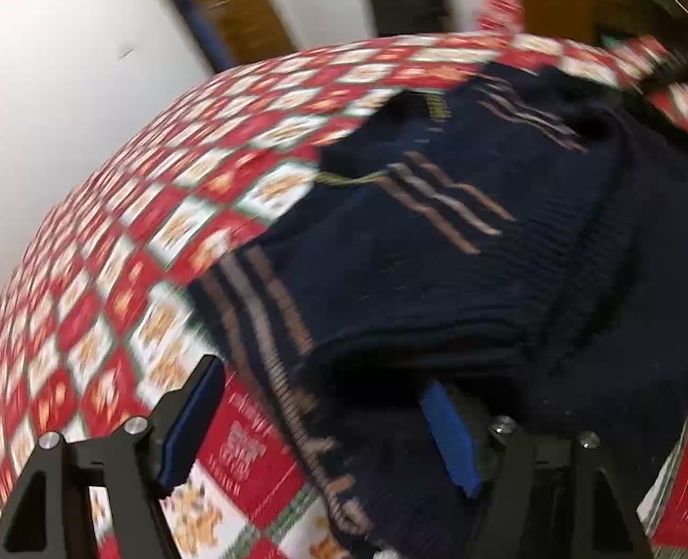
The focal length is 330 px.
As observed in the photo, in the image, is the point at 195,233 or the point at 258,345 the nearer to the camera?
the point at 258,345

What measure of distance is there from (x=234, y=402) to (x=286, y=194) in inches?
8.05

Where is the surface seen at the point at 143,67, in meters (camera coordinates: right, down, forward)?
(-1.254, -1.366, 1.456)

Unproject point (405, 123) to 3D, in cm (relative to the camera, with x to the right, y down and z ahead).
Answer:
(6.3, -15.4, 29.2)

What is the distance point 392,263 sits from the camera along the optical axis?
0.605ft

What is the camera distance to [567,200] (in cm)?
17.3

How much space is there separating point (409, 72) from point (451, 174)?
30.4 centimetres

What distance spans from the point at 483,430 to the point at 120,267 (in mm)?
431

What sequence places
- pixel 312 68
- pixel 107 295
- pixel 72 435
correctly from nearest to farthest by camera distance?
pixel 72 435 < pixel 107 295 < pixel 312 68

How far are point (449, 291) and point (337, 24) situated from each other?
2628 millimetres

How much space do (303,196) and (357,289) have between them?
12.5 centimetres

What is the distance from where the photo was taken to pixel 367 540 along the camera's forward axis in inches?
4.15

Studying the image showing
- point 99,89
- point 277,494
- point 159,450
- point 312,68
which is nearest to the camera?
point 159,450

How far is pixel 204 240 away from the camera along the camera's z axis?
0.31m

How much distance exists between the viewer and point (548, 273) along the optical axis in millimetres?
151

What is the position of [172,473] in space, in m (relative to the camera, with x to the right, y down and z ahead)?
(-0.041, 0.048, 0.061)

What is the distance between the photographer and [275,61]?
27.58 inches

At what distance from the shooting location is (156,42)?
144.8cm

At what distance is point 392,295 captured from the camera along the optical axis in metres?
0.17

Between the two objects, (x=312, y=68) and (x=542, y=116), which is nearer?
(x=542, y=116)

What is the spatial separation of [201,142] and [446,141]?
0.45m

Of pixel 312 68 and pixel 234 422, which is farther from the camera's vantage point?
pixel 312 68

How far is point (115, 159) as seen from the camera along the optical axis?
33.60 inches
